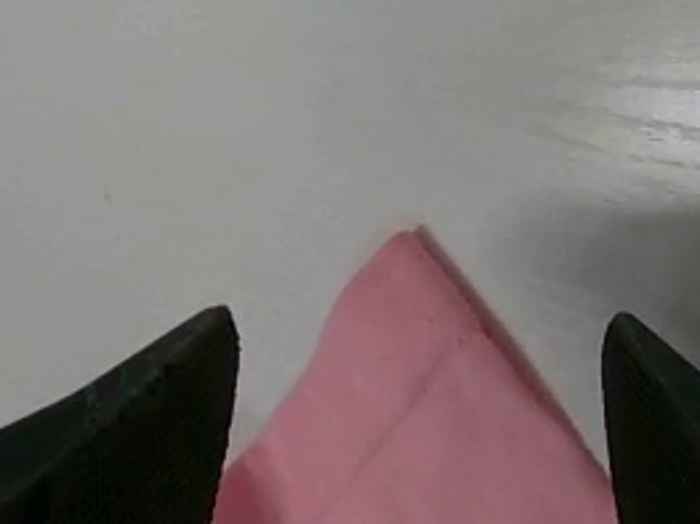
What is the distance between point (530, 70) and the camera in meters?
0.160

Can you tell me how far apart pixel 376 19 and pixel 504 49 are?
0.099 ft

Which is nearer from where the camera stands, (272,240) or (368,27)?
(368,27)

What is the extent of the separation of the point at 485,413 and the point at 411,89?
0.058m

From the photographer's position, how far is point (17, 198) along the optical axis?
31.6 centimetres

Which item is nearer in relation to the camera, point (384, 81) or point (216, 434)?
point (216, 434)

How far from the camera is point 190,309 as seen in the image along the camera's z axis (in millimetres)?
253

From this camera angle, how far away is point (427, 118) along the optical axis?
17.9cm

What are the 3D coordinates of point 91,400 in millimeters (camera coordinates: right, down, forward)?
(-27, 14, 112)

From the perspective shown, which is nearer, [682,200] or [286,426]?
[682,200]

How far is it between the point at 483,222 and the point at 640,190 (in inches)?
1.28

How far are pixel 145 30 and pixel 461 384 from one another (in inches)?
4.59

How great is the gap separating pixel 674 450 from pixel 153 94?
177 millimetres

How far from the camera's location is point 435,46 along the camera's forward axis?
17.5 cm

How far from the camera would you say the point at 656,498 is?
4.22 inches

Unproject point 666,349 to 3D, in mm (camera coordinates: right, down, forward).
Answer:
(39, 11, 125)

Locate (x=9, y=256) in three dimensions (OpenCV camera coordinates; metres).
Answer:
(-0.103, -0.002, 0.330)

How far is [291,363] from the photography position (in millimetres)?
226

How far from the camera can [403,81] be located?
0.182 metres

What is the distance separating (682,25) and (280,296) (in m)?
0.112

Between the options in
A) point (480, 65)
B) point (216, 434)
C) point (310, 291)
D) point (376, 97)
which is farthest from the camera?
point (310, 291)

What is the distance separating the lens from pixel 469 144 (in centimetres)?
17.3

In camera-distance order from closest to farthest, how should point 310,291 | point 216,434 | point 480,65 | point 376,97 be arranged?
point 216,434 < point 480,65 < point 376,97 < point 310,291
